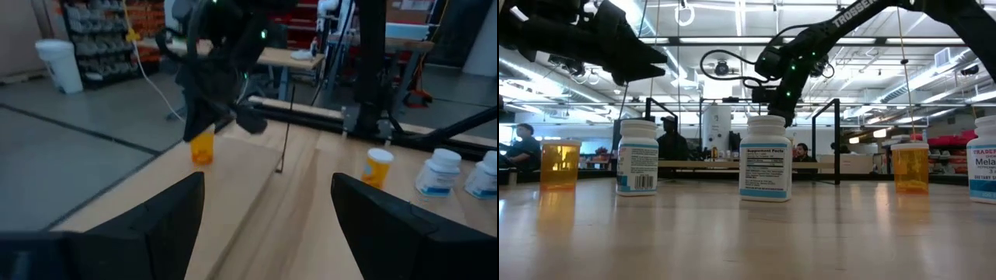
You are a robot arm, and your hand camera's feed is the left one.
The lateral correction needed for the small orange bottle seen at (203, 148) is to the left.
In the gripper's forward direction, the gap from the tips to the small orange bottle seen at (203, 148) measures 30.8 cm.
